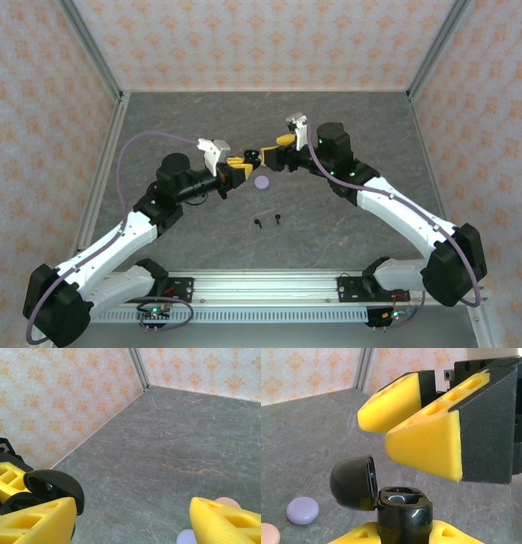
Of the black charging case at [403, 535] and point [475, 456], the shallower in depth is the black charging case at [403, 535].
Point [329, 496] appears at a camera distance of 42.7 cm.
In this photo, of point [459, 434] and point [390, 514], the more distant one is point [459, 434].
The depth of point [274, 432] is 52.7 cm.
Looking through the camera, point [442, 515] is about 46.9 cm away.
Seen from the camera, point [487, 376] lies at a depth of 11.2 cm.
